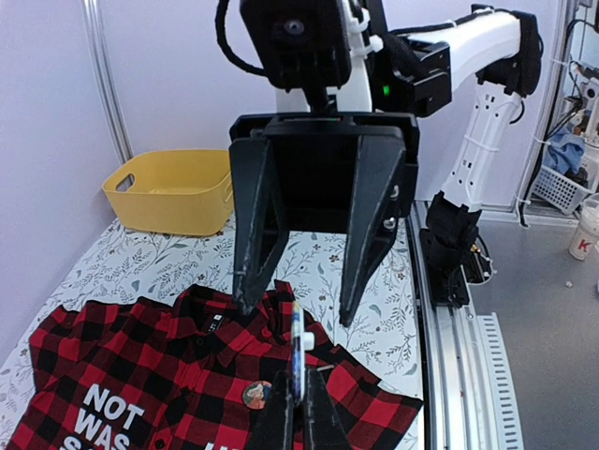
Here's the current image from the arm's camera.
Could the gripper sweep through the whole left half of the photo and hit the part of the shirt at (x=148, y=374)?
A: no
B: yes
B
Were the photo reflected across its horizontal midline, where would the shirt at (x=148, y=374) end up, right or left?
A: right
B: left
B
